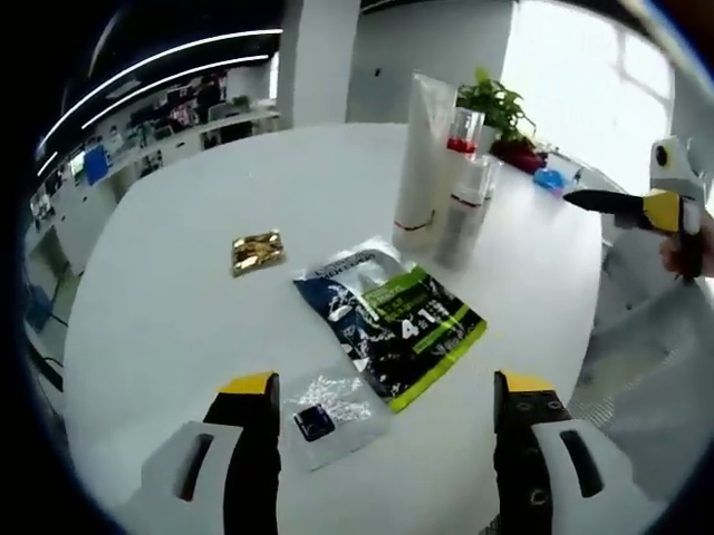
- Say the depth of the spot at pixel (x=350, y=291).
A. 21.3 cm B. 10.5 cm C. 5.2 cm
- A. 21.3 cm
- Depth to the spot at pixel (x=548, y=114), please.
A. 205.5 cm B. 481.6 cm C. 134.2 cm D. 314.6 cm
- C. 134.2 cm
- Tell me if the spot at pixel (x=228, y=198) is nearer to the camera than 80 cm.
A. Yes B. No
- A. Yes
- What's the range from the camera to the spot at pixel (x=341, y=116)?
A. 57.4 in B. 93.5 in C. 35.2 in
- B. 93.5 in
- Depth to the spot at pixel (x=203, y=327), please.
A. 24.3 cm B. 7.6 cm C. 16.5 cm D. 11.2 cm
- C. 16.5 cm
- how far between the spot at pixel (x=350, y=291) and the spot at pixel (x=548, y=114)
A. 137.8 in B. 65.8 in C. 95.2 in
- C. 95.2 in
